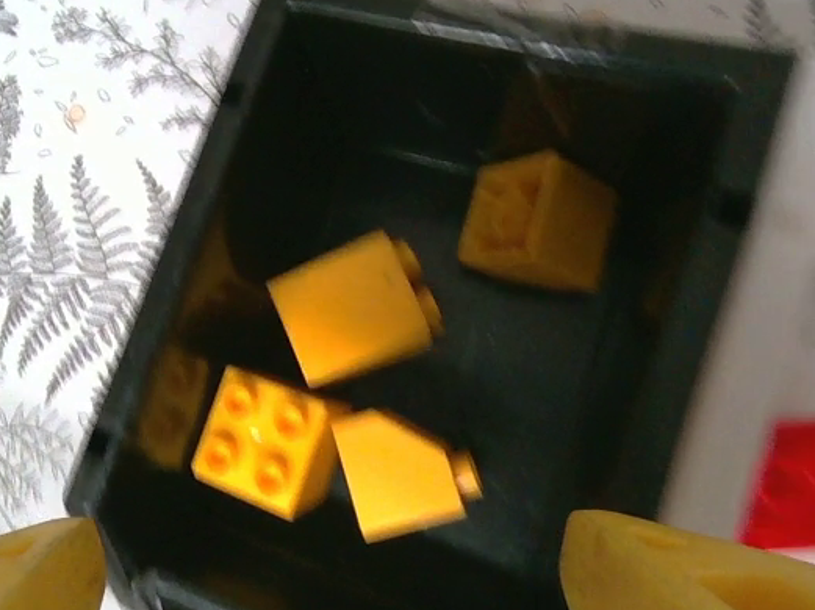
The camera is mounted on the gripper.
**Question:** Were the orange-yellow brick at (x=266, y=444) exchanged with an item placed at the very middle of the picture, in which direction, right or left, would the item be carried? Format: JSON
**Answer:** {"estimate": "left"}

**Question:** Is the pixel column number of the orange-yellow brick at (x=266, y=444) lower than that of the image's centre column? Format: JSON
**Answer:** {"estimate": "yes"}

